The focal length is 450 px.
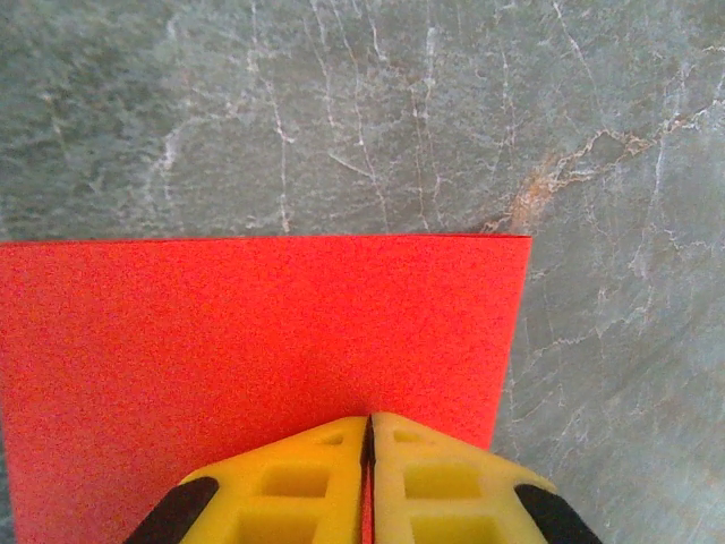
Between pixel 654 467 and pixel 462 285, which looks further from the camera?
pixel 654 467

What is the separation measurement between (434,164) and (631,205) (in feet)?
0.269

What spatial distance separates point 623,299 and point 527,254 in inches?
2.53

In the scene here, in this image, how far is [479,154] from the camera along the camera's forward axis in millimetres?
92

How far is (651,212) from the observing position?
0.141 meters

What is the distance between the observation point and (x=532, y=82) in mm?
95

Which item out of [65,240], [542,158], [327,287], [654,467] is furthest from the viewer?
[654,467]

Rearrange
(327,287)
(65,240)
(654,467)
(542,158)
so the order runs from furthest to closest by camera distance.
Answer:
(654,467), (542,158), (327,287), (65,240)

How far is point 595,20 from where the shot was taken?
0.333 ft

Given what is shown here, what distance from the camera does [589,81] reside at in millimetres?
106

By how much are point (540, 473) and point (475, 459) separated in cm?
9.3

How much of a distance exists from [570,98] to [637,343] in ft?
0.336

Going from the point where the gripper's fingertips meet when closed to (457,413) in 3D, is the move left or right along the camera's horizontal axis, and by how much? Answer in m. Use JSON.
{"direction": "right", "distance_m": 0.023}

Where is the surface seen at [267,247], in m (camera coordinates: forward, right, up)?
(0.069, -0.014, 0.004)

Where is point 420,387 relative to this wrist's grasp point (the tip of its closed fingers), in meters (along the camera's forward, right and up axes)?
(0.004, 0.013, 0.010)

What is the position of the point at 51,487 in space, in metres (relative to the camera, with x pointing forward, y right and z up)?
(0.063, -0.043, -0.031)

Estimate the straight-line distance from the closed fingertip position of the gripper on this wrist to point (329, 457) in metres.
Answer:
0.023

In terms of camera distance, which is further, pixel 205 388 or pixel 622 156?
pixel 622 156

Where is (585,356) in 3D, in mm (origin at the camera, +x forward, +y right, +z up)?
(141, 73, -27)

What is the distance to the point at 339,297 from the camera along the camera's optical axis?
0.079 metres

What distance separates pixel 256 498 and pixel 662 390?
0.632 ft

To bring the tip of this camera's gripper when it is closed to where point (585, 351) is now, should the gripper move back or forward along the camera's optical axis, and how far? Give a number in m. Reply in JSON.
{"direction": "forward", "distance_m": 0.047}

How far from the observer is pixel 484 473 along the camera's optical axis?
0.066 m

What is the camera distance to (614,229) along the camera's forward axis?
13.1cm

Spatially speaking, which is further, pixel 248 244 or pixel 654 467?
pixel 654 467

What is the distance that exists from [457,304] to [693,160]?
0.114 metres

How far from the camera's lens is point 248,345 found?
0.237 feet
